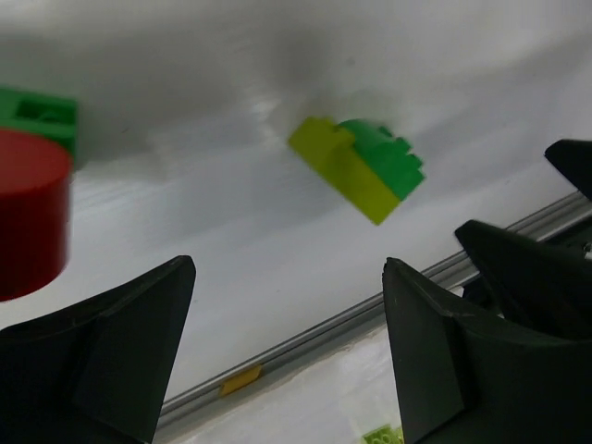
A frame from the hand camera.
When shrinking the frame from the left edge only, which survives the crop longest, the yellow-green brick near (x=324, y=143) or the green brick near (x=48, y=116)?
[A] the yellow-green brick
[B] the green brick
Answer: [A]
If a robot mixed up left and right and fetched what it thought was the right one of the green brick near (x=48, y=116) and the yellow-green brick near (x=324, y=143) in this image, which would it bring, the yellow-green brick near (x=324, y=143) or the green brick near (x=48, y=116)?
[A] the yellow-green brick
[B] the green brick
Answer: [B]
